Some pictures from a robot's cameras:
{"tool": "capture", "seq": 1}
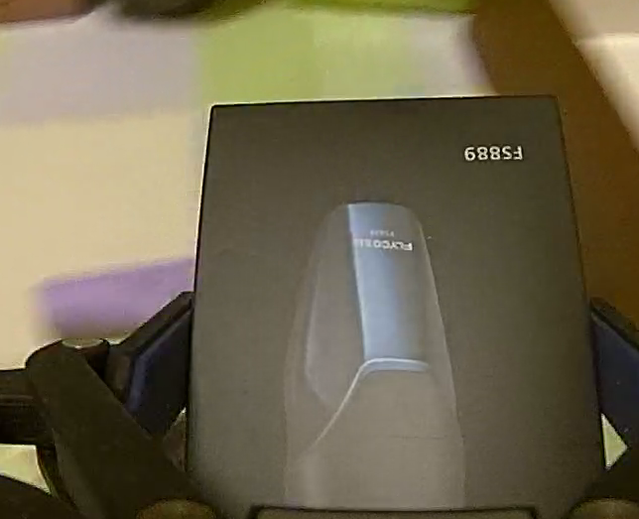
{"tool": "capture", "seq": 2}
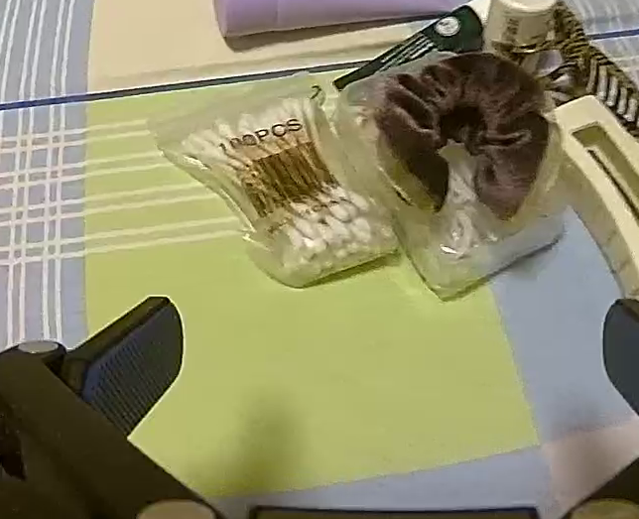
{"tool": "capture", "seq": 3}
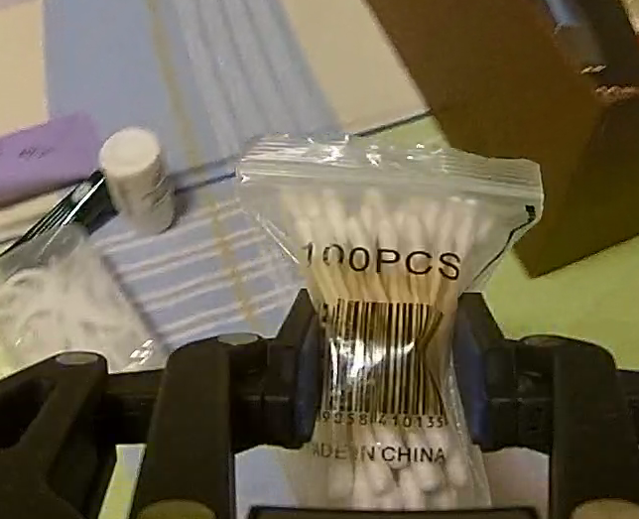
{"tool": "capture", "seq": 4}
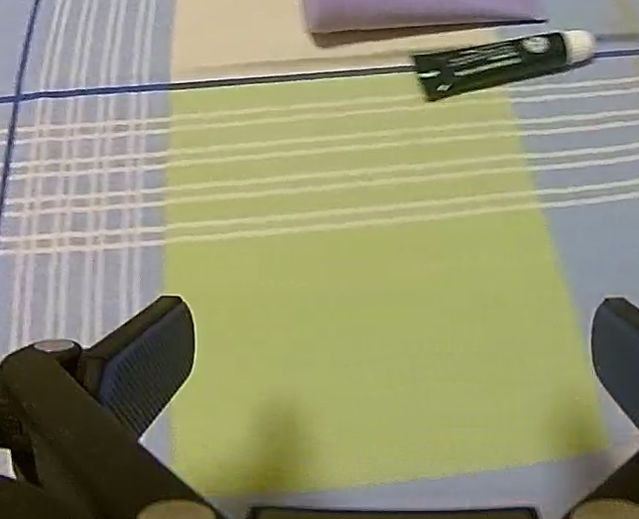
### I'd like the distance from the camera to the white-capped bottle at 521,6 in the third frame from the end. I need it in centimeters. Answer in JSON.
{"estimate_cm": 27.3}

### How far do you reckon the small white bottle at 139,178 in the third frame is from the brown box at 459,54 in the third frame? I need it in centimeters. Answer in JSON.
{"estimate_cm": 15.1}

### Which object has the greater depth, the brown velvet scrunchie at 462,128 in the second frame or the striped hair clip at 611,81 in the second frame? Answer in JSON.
{"estimate": "striped hair clip"}

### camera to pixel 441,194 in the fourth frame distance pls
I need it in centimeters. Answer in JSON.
{"estimate_cm": 28.6}

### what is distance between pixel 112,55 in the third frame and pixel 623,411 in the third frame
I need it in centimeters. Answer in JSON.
{"estimate_cm": 37.6}

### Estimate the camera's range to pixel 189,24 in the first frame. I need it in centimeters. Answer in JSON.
{"estimate_cm": 50.8}

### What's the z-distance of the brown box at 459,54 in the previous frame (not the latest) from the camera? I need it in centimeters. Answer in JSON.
{"estimate_cm": 31.8}

